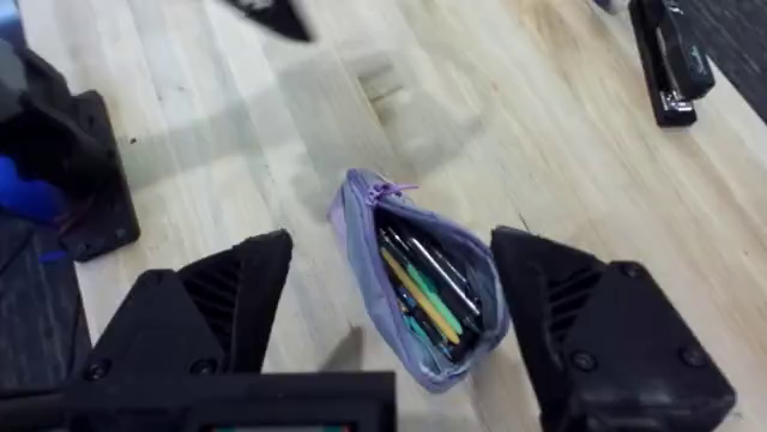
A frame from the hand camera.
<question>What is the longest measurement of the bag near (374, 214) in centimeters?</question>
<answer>20.5</answer>
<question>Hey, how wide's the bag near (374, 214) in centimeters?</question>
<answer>10.3</answer>
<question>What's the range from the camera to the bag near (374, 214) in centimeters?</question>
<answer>38.5</answer>
